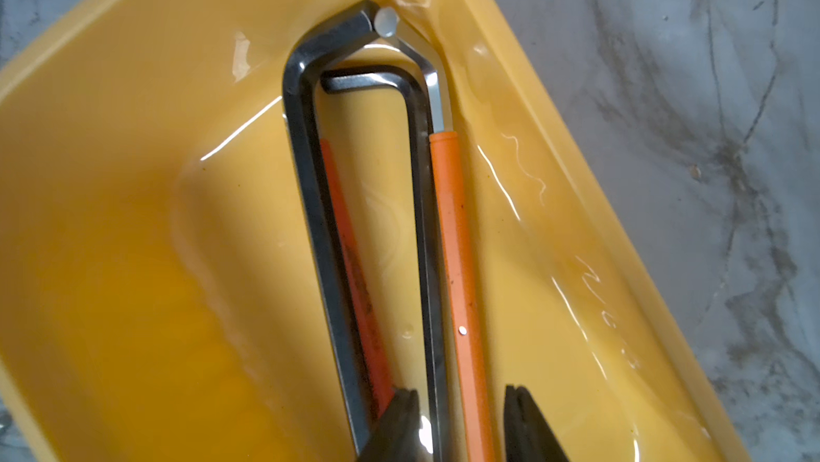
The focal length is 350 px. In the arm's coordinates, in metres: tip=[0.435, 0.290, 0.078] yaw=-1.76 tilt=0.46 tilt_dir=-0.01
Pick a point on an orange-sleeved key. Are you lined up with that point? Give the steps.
Orange-sleeved key: at (463, 275)
Spot straight below the gripper: (474, 344)
Error right in the image ≈ -0.005 m
Error up in the image ≈ 0.025 m
Image right, in the arm's axes = (cos(yaw), sin(yaw)) = (cos(-1.76), sin(-1.76)) = (-0.188, -0.982)
Image up, in the arm's axes = (-sin(yaw), cos(yaw)) = (0.982, -0.188)
Move = error right · image right + error up · image up = -0.005 · (-0.188, -0.982) + 0.025 · (0.982, -0.188) = (0.025, 0.000) m
Goal = tip + move = (0.435, 0.290) + (0.025, 0.000) = (0.460, 0.290) m
Length of the move = √(0.025² + 0.000²) = 0.025 m
Lined up (within 0.02 m)? 0.025 ≥ 0.02, so no
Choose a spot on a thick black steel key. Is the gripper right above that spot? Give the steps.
Thick black steel key: at (317, 220)
Spot straight below the gripper: (474, 344)
Error right in the image ≈ -0.057 m
Error up in the image ≈ 0.045 m
Image right, in the arm's axes = (cos(yaw), sin(yaw)) = (cos(-1.76), sin(-1.76)) = (-0.188, -0.982)
Image up, in the arm's axes = (-sin(yaw), cos(yaw)) = (0.982, -0.188)
Move = error right · image right + error up · image up = -0.057 · (-0.188, -0.982) + 0.045 · (0.982, -0.188) = (0.055, 0.048) m
Goal = tip + move = (0.435, 0.290) + (0.055, 0.048) = (0.490, 0.338) m
Length of the move = √(0.055² + 0.048²) = 0.073 m
Lined up (within 0.02 m)? 0.073 ≥ 0.02, so no
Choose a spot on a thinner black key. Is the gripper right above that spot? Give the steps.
Thinner black key: at (423, 199)
Spot straight below the gripper: (474, 344)
Error right in the image ≈ -0.020 m
Error up in the image ≈ 0.052 m
Image right, in the arm's axes = (cos(yaw), sin(yaw)) = (cos(-1.76), sin(-1.76)) = (-0.188, -0.982)
Image up, in the arm's axes = (-sin(yaw), cos(yaw)) = (0.982, -0.188)
Move = error right · image right + error up · image up = -0.020 · (-0.188, -0.982) + 0.052 · (0.982, -0.188) = (0.055, 0.010) m
Goal = tip + move = (0.435, 0.290) + (0.055, 0.010) = (0.490, 0.300) m
Length of the move = √(0.055² + 0.010²) = 0.056 m
Lined up (within 0.02 m)? 0.056 ≥ 0.02, so no
